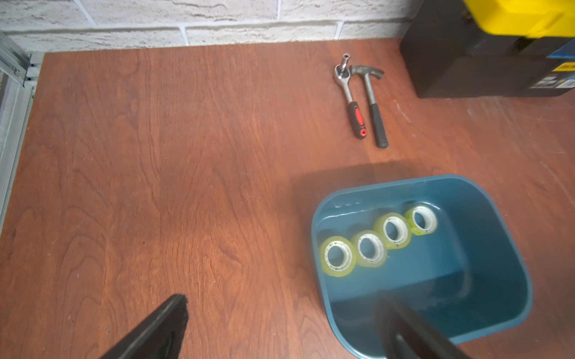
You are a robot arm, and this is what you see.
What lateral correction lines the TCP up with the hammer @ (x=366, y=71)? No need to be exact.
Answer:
right 0.16 meters
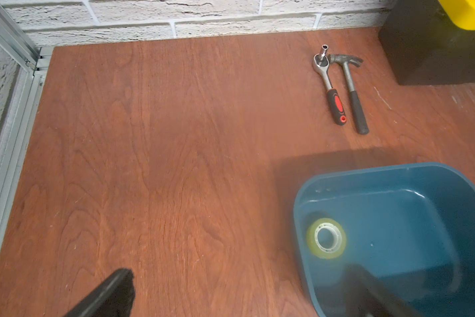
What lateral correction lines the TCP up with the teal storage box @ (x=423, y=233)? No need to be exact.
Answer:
right 0.26 meters
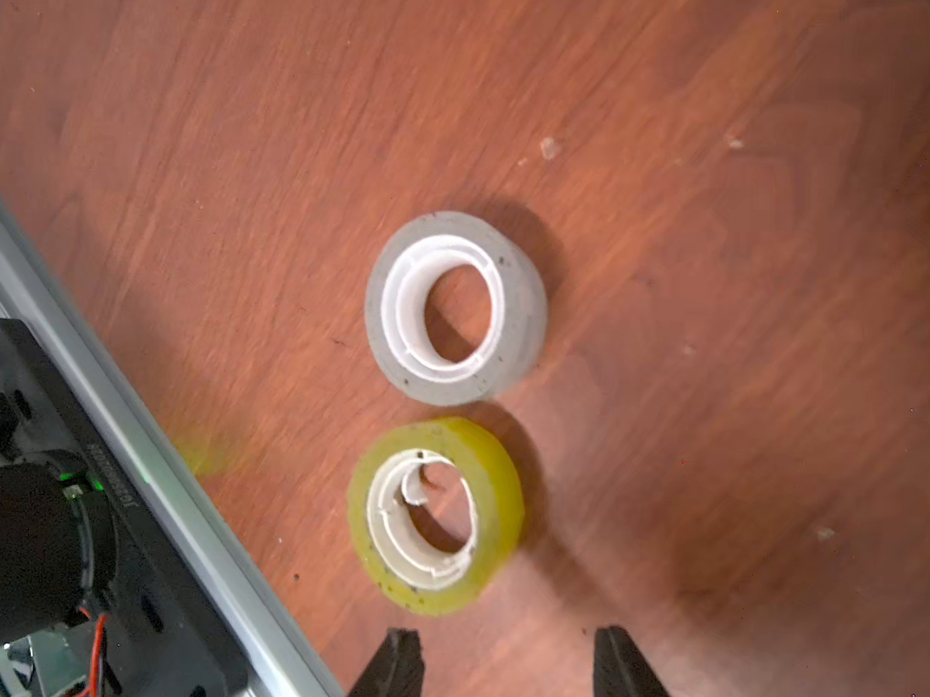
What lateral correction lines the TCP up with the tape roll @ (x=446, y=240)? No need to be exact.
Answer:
left 0.02 meters
